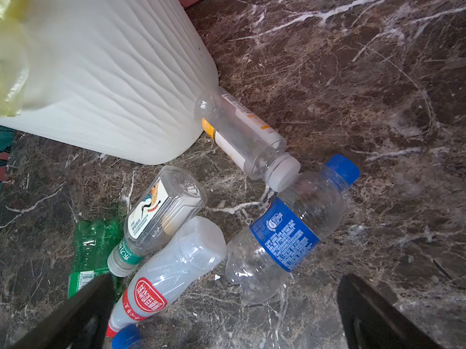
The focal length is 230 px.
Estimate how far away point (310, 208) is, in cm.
20.2
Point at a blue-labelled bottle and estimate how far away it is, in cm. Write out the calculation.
Location: (301, 218)
Endpoints: (236, 283), (355, 165)
Size in pixels = √((355 - 236)² + (283 - 165)²) = 168 px
Real size ≈ 15.2 cm
Distance from the camera = focal length · real size / size in pixels = 230 · 15.2 / 168 = 20.8 cm
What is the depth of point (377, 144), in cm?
24.1
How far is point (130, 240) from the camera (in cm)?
28.4
